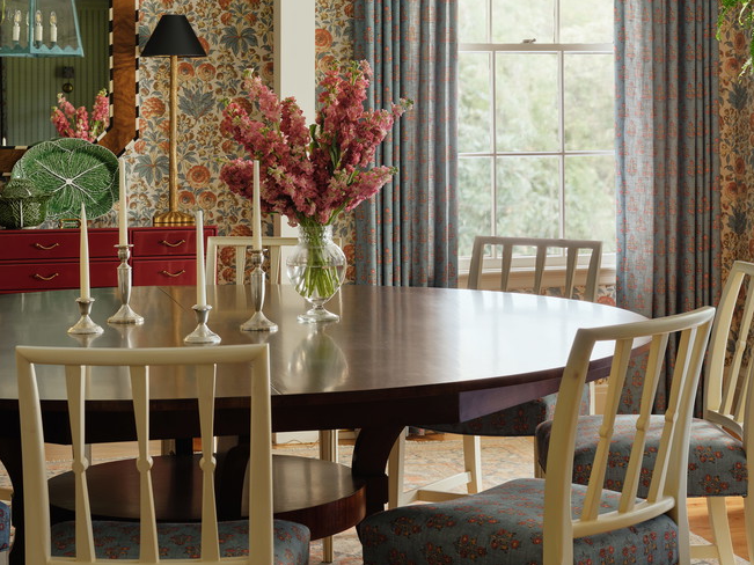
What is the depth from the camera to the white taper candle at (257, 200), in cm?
314.3
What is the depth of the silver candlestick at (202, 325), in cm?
305.7
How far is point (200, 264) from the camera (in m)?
3.10
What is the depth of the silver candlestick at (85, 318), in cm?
319.7
